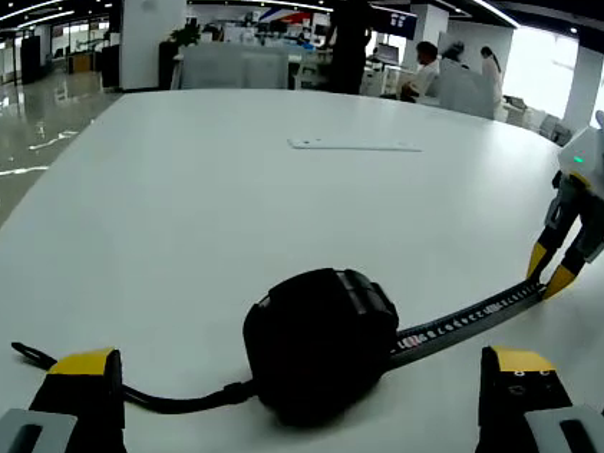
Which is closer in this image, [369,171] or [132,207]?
[132,207]

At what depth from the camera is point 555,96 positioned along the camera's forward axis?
3.82 m

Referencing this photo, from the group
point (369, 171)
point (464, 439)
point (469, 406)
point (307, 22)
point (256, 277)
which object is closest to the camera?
point (464, 439)

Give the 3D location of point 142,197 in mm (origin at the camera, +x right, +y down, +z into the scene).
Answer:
(-204, -34, 351)

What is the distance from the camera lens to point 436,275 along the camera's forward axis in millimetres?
289

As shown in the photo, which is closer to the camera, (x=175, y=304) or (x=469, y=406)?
(x=469, y=406)

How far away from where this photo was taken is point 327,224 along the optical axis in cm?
34.8

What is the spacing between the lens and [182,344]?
199 mm

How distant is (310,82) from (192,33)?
69.74 inches

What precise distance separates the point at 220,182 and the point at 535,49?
22.728ft

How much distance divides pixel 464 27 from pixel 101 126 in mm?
7964

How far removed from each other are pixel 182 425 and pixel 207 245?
17.9 cm

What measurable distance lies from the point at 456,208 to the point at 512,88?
6714mm

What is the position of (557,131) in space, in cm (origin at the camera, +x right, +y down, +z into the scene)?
(446.8, -159.0, 372.9)

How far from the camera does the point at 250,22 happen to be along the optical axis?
16.144 ft

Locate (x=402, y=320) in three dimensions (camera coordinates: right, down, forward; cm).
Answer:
(8.3, 8.0, 23.8)

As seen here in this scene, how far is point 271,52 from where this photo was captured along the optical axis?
45.99 inches

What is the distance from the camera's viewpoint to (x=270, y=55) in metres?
1.17

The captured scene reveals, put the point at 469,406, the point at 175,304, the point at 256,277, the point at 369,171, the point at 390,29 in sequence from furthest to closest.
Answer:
1. the point at 390,29
2. the point at 369,171
3. the point at 256,277
4. the point at 175,304
5. the point at 469,406

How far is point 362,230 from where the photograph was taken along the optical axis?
0.34 m

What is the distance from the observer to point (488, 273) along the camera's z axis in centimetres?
29.6

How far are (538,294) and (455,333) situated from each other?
14.6 cm
